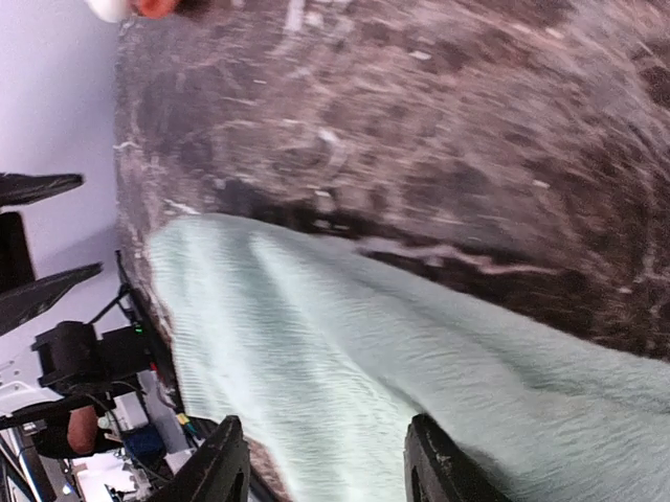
what's the forward distance to the cloth near (312,340) from the fingertips along the gripper's axis
No need to be exact. Spell it out.
=> four centimetres
